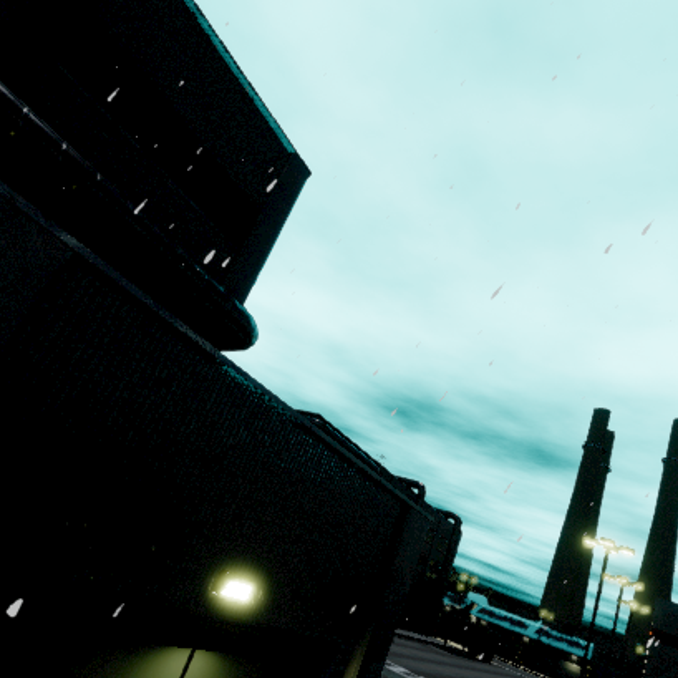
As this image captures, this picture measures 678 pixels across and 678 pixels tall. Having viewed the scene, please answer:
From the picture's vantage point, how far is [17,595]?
4382mm

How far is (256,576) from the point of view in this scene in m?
6.47

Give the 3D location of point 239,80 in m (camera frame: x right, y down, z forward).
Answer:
(-2.82, -7.34, 16.24)

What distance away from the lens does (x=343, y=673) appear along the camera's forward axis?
26.9ft

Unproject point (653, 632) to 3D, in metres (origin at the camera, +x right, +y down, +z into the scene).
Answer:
(26.00, 24.22, 40.53)

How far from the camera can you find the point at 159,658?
5.53m

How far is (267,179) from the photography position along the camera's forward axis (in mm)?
17360

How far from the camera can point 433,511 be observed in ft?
217

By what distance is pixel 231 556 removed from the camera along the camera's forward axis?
611 centimetres

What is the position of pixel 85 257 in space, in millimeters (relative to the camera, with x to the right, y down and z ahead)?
(-1998, -617, 4368)

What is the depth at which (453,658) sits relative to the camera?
5017 cm

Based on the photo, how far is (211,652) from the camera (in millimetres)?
6105
